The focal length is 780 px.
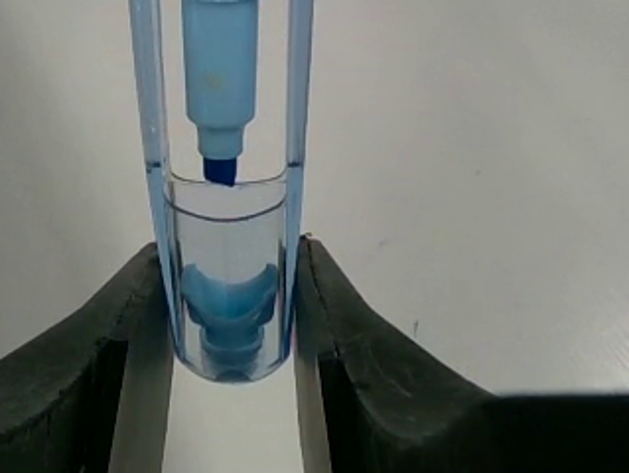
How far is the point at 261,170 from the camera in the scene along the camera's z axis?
0.11 m

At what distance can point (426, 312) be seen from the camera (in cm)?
31.7

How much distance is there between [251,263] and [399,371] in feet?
0.13

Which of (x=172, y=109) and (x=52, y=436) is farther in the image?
(x=172, y=109)

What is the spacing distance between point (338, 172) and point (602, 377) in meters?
0.13

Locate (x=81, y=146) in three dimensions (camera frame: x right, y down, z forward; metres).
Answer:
(-0.108, -0.042, 0.354)

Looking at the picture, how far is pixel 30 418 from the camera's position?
0.227ft

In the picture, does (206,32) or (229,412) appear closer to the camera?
(206,32)

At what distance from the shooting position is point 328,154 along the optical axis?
339mm

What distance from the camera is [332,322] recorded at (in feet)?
0.34

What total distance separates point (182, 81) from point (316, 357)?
0.133 feet

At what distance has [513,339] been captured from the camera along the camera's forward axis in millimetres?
310

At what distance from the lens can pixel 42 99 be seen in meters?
0.36

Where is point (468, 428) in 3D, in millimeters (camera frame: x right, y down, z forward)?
(7, 9, 37)

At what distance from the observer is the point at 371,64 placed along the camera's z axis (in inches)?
13.67

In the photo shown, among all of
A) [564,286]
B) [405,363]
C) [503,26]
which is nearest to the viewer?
[405,363]

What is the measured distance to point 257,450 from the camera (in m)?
0.31

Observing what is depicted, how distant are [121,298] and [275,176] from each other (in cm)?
2.8

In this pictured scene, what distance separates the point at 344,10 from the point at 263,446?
0.19m

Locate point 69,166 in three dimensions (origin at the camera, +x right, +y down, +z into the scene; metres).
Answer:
(-0.113, -0.032, 0.351)

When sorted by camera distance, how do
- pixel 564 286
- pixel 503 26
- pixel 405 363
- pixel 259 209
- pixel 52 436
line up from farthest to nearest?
pixel 503 26
pixel 564 286
pixel 259 209
pixel 405 363
pixel 52 436

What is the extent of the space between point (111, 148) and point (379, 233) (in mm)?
128

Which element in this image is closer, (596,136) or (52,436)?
(52,436)
